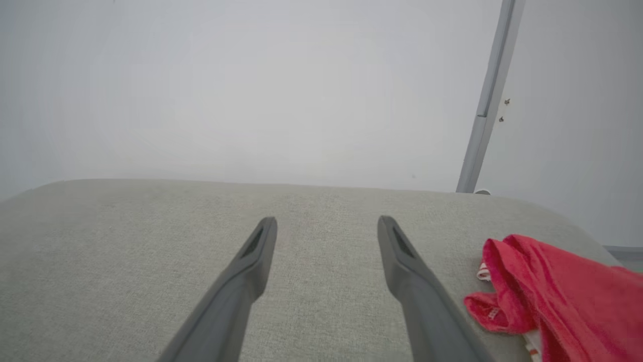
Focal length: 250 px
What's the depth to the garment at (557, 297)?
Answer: About 18.5 cm from the camera.
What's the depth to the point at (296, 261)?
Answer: About 27.0 cm from the camera.
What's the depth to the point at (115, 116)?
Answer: About 59.5 cm from the camera.
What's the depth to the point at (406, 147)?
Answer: About 57.0 cm from the camera.
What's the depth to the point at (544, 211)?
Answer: About 35.7 cm from the camera.
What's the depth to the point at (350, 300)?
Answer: About 22.7 cm from the camera.
